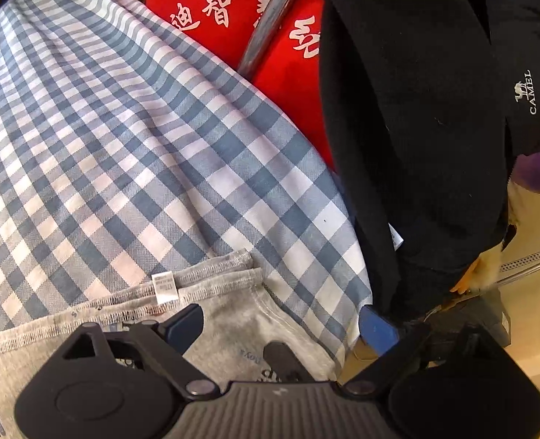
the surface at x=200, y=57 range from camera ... 10.9 in
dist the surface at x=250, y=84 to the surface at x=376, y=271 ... 10.4 in
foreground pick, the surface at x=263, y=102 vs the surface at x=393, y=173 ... the surface at x=393, y=173
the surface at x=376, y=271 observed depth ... 11.4 in
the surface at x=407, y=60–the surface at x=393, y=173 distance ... 4.4 in
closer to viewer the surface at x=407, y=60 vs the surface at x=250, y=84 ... the surface at x=407, y=60
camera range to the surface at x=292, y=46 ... 9.5 in
